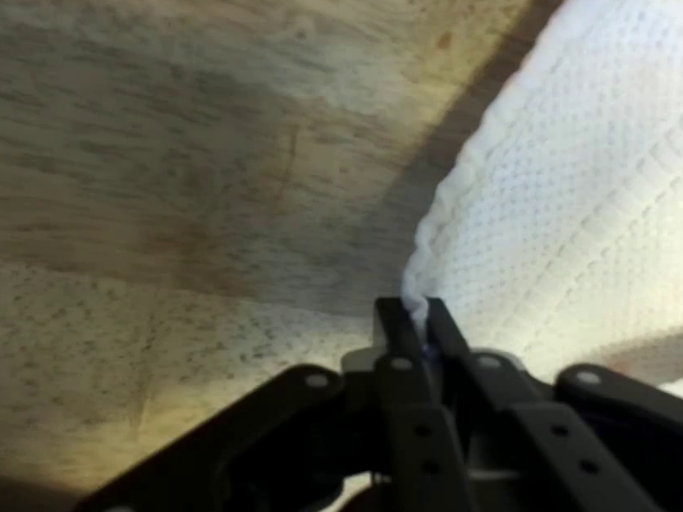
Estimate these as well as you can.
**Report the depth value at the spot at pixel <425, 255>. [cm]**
Close to 18.0 centimeters.

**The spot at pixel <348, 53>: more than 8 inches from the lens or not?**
Nope.

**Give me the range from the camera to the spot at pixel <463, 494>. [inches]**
Roughly 3.3 inches.

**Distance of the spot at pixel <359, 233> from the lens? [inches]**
Somewhere near 7.1 inches.

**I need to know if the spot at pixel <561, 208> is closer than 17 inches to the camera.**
Yep.

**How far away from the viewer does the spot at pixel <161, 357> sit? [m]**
About 0.185 meters from the camera.

